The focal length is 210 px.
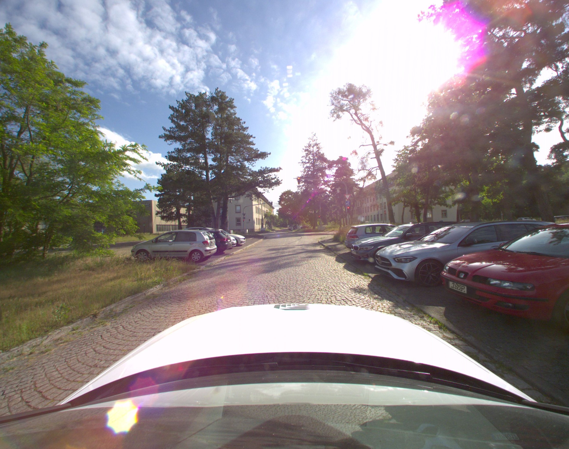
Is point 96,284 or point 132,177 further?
point 132,177

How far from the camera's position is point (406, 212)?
58145mm

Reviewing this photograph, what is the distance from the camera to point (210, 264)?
31.3ft

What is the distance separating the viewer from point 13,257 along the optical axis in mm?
9385

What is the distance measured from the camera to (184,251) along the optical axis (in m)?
9.88

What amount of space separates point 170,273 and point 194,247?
3024 millimetres

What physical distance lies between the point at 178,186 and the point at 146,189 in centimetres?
1379

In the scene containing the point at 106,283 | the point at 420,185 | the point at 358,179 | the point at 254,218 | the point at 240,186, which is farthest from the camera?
the point at 254,218

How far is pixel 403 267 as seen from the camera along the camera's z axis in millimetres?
5129

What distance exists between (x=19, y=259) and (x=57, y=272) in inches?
82.0

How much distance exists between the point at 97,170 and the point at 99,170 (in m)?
0.10

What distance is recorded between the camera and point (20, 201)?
792cm

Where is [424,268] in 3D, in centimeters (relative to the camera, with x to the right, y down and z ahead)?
(327, 109, 513)

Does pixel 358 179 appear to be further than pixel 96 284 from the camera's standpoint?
Yes

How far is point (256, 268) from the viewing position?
26.0 ft

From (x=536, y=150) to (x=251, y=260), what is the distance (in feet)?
47.2

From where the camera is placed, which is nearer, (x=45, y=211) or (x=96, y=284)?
(x=96, y=284)

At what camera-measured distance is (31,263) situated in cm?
787

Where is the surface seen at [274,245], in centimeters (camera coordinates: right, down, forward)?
(-114, 177, 1697)

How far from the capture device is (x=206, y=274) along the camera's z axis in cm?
749

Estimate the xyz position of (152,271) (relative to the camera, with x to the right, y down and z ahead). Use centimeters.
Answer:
(-441, 156, 690)

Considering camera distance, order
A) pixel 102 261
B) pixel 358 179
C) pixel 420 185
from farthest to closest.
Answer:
pixel 358 179 > pixel 420 185 > pixel 102 261

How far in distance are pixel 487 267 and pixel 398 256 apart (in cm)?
200
